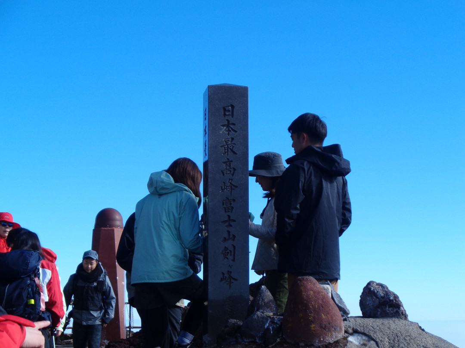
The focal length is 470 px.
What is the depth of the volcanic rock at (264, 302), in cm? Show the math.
Opposite edges: (263, 285), (263, 313)
Physical size: about 25.8 cm
Size in pixels = 313 - 285 = 28 px
Distance from the camera = focal length * physical size / size in pixels = 470 * 25.8 / 28 = 433.1 cm
